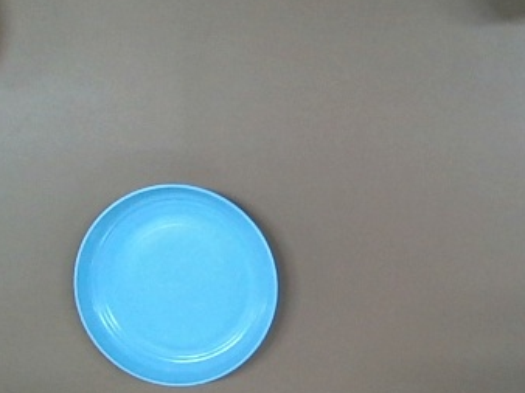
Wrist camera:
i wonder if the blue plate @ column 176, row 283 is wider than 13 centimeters yes
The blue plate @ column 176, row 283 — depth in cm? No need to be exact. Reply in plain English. The blue plate @ column 176, row 283 sits about 60 centimeters away.
